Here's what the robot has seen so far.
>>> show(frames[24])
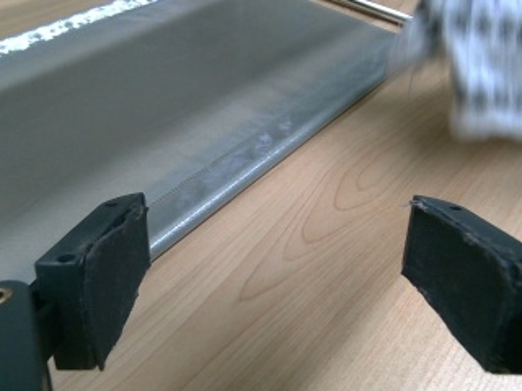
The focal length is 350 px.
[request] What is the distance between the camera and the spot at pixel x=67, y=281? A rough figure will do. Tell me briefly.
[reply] Around 6 centimetres.
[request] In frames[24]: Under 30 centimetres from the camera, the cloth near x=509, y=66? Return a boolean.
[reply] True
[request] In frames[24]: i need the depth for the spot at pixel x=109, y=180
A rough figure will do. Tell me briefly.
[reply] It's about 21 centimetres away.
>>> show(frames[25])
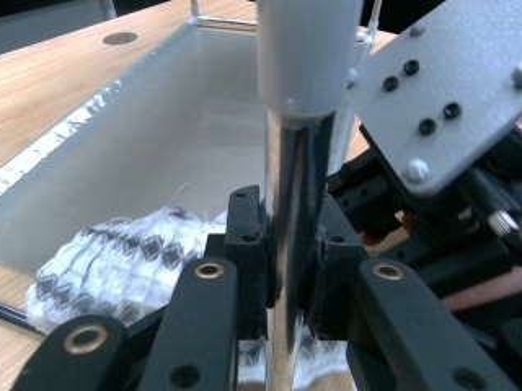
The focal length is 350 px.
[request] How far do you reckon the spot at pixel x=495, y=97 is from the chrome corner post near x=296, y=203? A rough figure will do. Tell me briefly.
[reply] ~6 centimetres
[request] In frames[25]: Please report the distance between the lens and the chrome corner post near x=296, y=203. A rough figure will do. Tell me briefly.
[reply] It's about 7 centimetres away.
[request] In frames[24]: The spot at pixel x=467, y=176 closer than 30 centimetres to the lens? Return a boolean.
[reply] True
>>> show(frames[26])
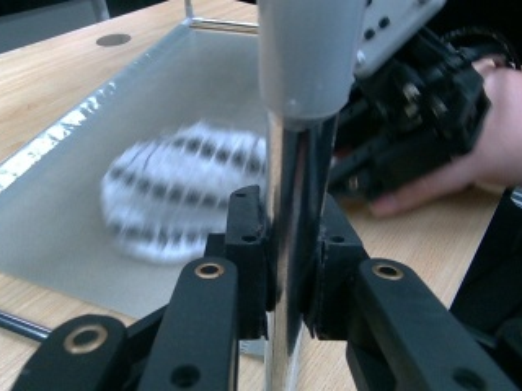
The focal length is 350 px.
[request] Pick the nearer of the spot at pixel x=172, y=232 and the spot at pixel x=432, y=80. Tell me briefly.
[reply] The spot at pixel x=432, y=80, by the look of it.
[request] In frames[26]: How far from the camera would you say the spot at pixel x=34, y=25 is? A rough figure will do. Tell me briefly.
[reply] Maybe 141 centimetres.
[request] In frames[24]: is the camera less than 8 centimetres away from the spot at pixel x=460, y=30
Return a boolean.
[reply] False
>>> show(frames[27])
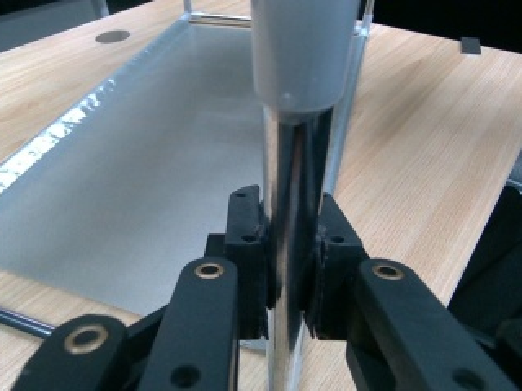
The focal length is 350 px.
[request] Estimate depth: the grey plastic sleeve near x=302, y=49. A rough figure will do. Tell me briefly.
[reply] About 5 centimetres from the camera.
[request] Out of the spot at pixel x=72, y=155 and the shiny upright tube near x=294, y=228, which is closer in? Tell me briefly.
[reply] The nearer one is the shiny upright tube near x=294, y=228.
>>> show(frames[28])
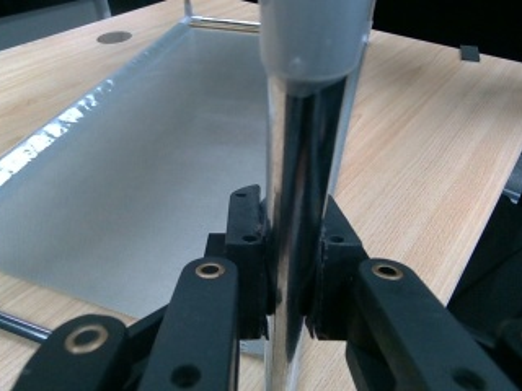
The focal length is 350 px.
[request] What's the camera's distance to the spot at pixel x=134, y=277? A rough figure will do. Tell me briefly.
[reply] About 21 centimetres from the camera.
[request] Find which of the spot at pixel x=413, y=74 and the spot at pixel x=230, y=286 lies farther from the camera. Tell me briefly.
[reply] The spot at pixel x=413, y=74 is further.
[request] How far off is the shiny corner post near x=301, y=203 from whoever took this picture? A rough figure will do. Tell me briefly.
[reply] The depth is 7 centimetres.
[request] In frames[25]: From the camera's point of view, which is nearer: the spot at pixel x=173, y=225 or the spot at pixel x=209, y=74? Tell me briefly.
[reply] The spot at pixel x=173, y=225, I think.
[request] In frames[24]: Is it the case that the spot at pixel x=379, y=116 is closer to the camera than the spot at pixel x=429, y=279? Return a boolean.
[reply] False
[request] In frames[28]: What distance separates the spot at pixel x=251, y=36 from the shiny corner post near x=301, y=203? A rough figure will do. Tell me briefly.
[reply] Close to 49 centimetres.
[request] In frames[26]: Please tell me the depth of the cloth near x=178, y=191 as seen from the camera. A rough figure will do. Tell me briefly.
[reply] Roughly 25 centimetres.
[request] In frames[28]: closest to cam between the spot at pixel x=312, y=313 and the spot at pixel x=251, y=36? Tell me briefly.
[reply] Looks like the spot at pixel x=312, y=313.
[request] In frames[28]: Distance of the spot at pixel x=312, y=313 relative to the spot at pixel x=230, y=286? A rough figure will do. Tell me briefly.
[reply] Roughly 3 centimetres in a straight line.
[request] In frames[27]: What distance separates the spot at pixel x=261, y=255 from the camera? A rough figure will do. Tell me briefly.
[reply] Around 8 centimetres.
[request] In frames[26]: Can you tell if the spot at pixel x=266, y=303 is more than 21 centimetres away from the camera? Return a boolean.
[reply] False
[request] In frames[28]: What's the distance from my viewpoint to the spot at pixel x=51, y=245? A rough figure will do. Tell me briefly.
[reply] The spot at pixel x=51, y=245 sits about 22 centimetres away.
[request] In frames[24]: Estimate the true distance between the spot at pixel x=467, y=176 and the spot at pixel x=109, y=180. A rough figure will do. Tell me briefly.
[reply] approx 21 centimetres
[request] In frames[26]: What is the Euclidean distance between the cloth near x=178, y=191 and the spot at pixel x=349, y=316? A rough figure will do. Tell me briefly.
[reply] Roughly 19 centimetres.
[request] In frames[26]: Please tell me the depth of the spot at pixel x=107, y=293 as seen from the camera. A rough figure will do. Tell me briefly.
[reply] Maybe 21 centimetres.
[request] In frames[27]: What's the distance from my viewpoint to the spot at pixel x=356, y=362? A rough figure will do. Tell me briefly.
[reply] Looks like 7 centimetres.
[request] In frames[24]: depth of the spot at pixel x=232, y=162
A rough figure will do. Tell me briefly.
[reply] About 22 centimetres from the camera.
